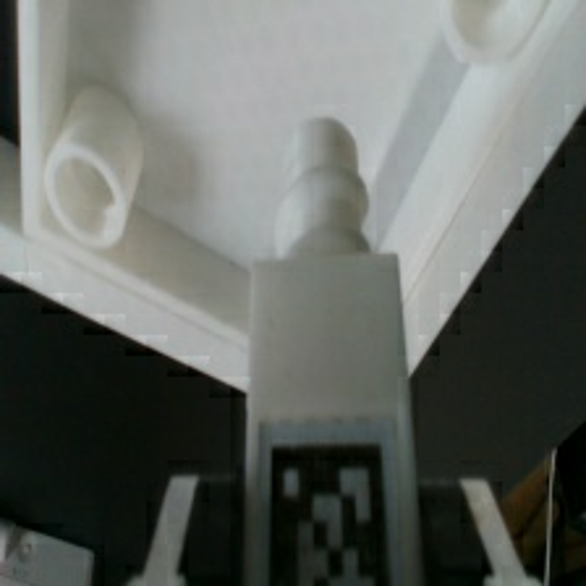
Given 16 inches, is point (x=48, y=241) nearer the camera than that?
Yes.
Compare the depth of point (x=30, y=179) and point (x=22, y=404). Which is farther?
Point (x=22, y=404).
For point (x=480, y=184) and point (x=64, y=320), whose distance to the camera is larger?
Point (x=64, y=320).
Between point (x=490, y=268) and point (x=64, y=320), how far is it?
Around 9.5 inches.
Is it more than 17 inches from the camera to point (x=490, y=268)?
No.
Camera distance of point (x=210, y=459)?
Around 12.1 inches.
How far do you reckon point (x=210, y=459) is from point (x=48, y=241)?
Around 6.1 inches.
